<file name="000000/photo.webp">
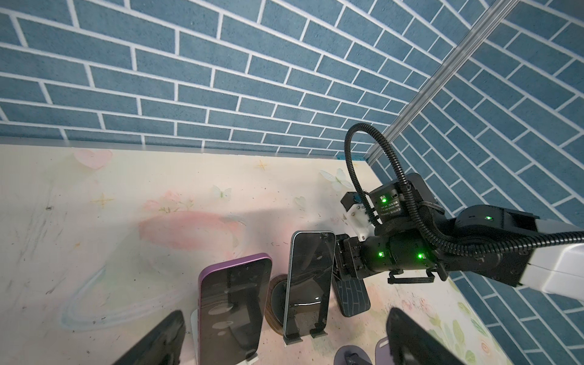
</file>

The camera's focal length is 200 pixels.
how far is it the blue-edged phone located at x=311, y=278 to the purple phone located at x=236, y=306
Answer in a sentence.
I get 122 millimeters.
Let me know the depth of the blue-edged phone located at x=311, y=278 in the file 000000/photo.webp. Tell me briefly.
About 290 millimeters.
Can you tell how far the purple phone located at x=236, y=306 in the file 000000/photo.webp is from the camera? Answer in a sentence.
The camera is 204 millimeters from the purple phone located at x=236, y=306 in the file 000000/photo.webp.
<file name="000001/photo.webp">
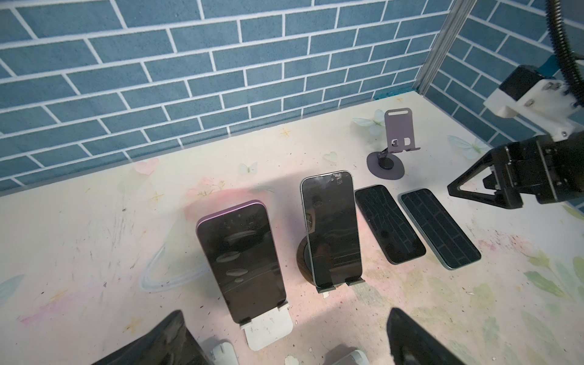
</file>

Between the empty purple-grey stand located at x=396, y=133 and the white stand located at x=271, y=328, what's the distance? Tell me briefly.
Estimated: 395 millimeters.
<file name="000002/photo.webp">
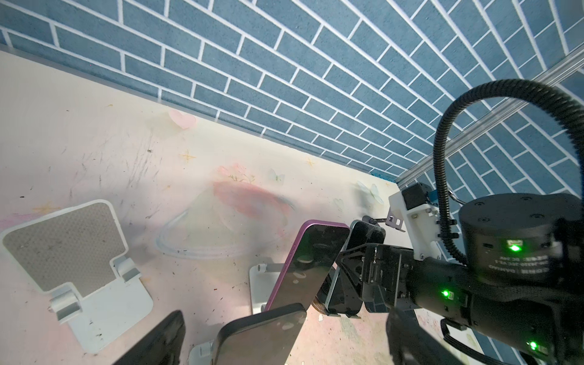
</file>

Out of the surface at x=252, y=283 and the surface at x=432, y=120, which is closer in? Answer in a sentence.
I'd say the surface at x=252, y=283.
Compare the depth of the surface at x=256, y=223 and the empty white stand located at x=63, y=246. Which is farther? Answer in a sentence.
I think the surface at x=256, y=223.
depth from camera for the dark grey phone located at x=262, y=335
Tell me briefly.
About 148 millimeters.
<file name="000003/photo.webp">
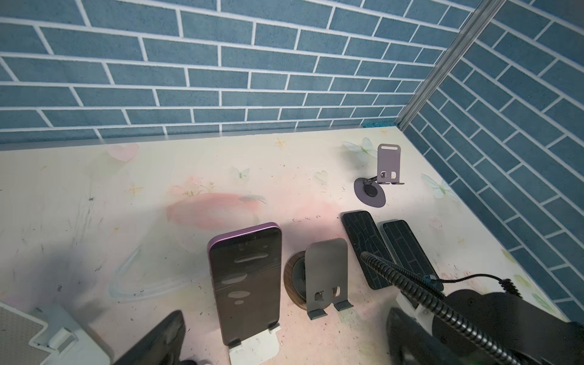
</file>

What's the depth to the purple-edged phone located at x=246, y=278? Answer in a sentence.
I'd estimate 204 millimeters.
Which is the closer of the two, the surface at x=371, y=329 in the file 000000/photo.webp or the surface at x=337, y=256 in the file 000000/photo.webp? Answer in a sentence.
The surface at x=337, y=256 in the file 000000/photo.webp is in front.
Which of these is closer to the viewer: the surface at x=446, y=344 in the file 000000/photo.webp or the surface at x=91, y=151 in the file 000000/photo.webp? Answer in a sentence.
The surface at x=91, y=151 in the file 000000/photo.webp is closer to the camera.
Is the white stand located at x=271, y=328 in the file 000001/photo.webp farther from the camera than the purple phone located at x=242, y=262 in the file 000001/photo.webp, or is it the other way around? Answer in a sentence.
It's the white stand.
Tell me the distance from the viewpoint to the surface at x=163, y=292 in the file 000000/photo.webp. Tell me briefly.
Roughly 295 millimeters.
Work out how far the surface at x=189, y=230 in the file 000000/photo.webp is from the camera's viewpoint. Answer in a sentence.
The depth is 361 millimeters.
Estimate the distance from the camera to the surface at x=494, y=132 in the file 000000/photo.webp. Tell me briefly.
Looks like 521 millimeters.
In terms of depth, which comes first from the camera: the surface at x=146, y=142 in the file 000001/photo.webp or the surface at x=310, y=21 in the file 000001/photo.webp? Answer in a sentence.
The surface at x=310, y=21 in the file 000001/photo.webp is in front.
